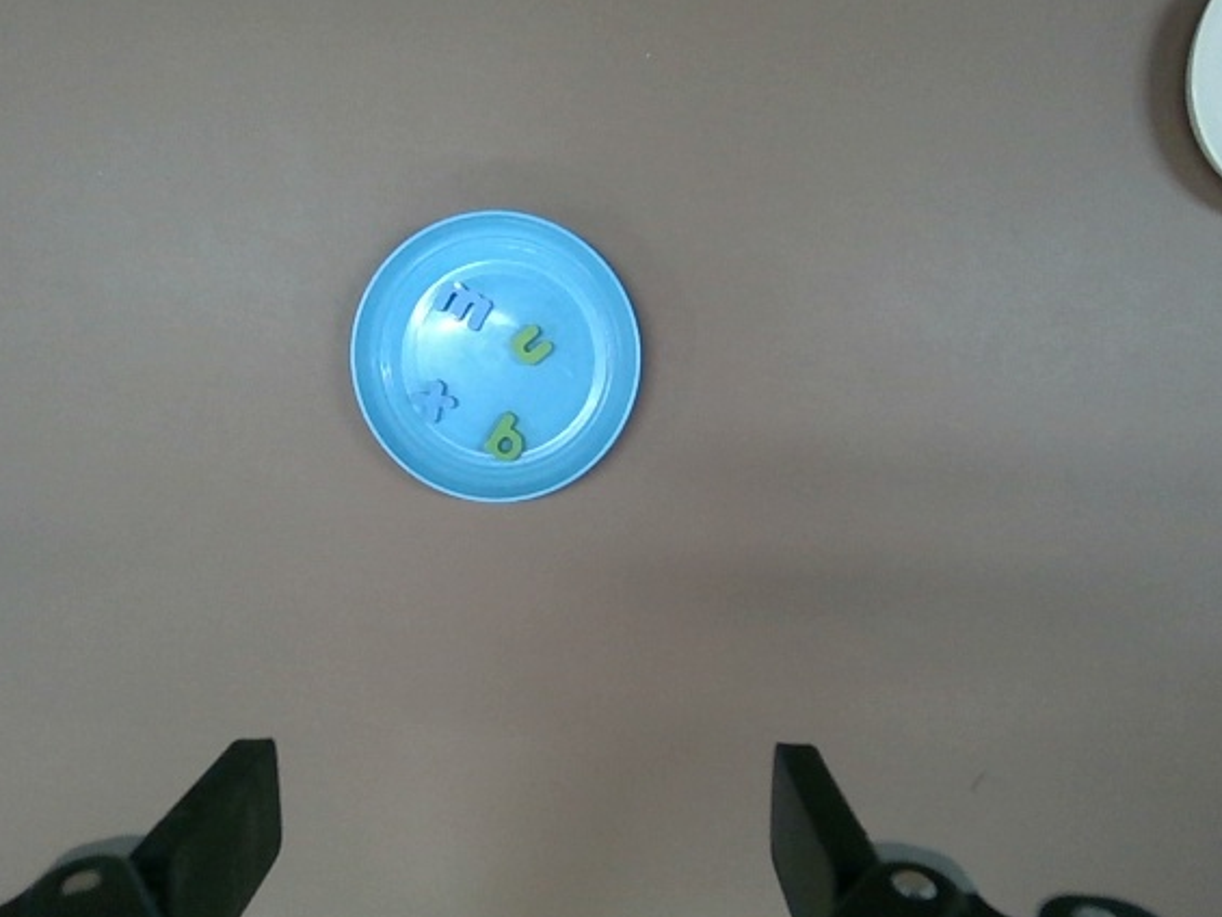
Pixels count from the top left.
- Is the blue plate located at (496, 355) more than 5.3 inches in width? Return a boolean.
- true
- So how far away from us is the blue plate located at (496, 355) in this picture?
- 23.5 inches
